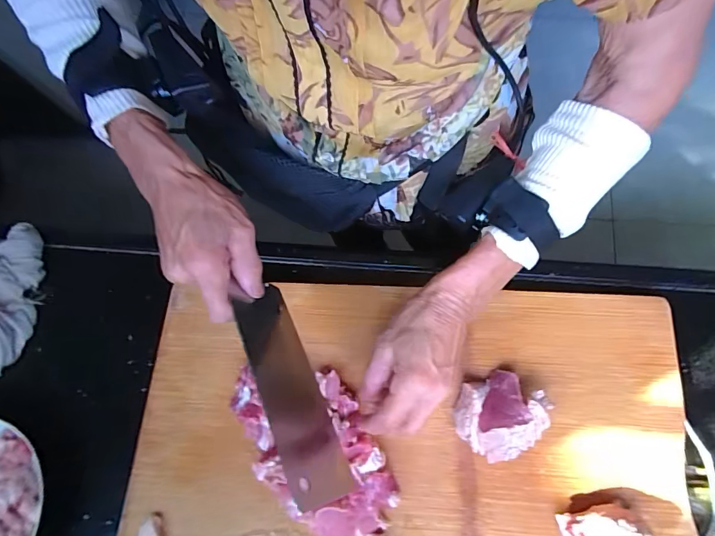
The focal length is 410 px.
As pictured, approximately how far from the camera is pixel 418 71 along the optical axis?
26.0 centimetres

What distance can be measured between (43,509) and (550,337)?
0.491 meters

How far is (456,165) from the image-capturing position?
1.212 ft

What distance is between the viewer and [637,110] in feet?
0.851

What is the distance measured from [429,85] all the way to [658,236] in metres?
1.331

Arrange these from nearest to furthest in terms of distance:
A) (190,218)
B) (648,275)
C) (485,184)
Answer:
(190,218) < (485,184) < (648,275)

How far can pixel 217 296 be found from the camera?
0.291 m

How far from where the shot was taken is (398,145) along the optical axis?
33.7 centimetres

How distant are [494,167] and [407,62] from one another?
0.452 ft

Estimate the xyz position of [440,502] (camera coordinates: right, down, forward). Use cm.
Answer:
(7.4, 20.5, 34.8)

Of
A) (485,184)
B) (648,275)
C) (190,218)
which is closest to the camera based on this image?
(190,218)

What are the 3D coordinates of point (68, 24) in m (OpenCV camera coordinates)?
(-0.207, -0.176, 0.315)

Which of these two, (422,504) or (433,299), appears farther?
(422,504)

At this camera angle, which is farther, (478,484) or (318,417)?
(478,484)

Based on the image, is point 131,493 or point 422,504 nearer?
point 422,504

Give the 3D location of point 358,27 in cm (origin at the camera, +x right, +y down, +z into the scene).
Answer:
(0.2, -13.7, 23.1)

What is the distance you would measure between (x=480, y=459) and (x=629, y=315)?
197 mm

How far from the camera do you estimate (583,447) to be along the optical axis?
1.126ft

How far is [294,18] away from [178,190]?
139mm

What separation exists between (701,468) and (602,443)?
9.1 cm

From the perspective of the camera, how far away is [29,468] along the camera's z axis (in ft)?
1.376

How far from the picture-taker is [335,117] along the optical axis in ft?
1.028

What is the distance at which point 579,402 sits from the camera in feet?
1.171
